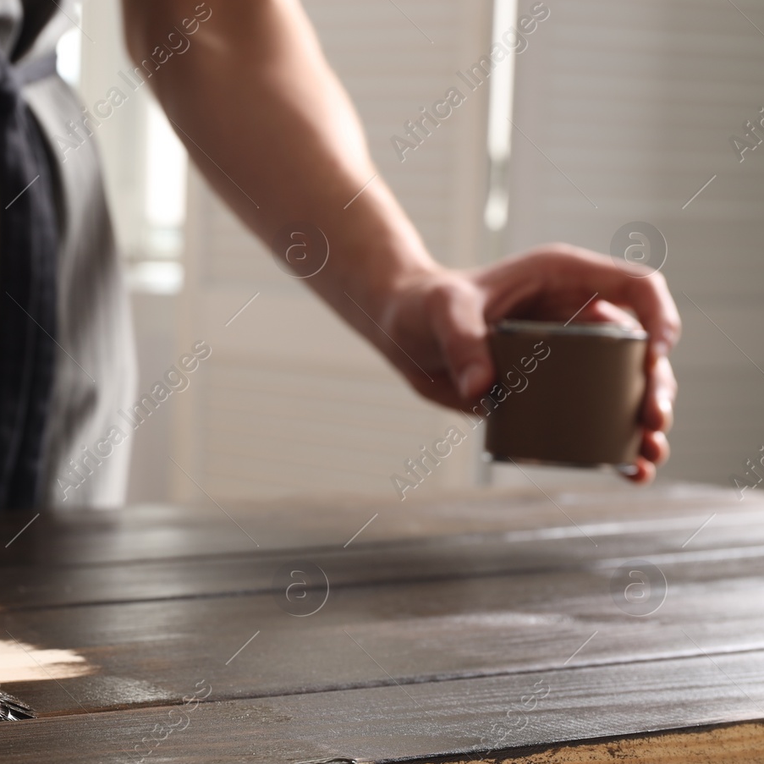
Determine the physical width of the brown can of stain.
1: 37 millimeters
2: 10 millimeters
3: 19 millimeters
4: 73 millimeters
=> 4
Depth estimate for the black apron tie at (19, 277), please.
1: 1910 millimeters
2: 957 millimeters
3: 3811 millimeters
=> 2
